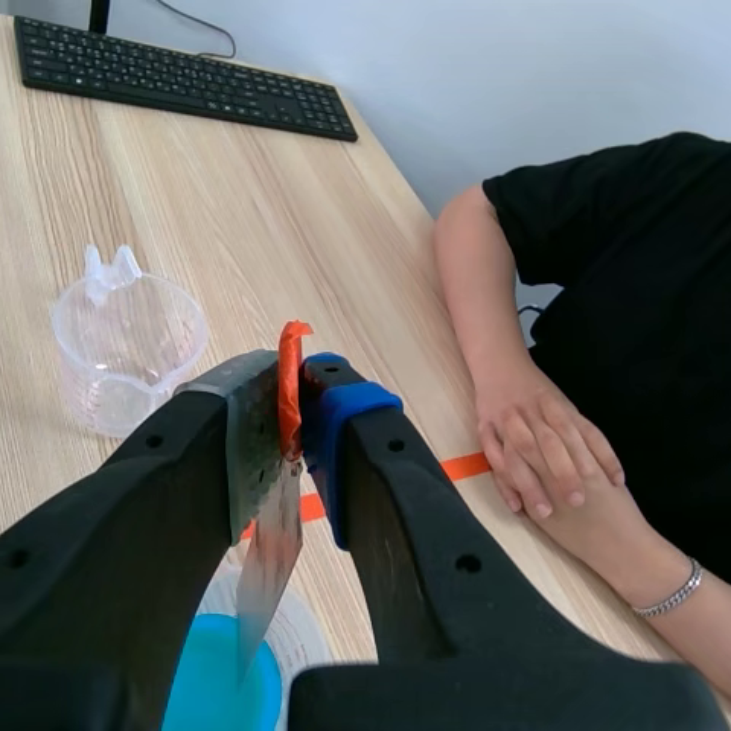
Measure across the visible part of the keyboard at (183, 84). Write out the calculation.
True size: about 40.9 cm
Edges: (18, 50), (350, 120)
Size in pixels = sqrt((350 - 18)^2 + (120 - 50)^2) = 339 px
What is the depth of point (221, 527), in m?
0.106
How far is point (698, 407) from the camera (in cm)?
56.8
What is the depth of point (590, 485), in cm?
48.1
